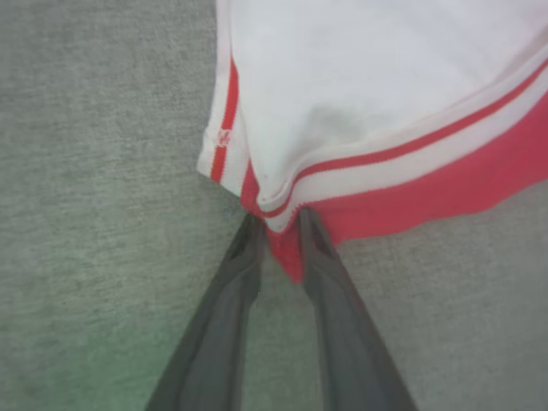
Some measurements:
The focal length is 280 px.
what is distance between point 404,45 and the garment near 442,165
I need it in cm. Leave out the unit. 5
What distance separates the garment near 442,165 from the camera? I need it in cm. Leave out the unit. 10
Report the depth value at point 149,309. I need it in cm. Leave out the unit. 9
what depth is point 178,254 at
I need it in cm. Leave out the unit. 9
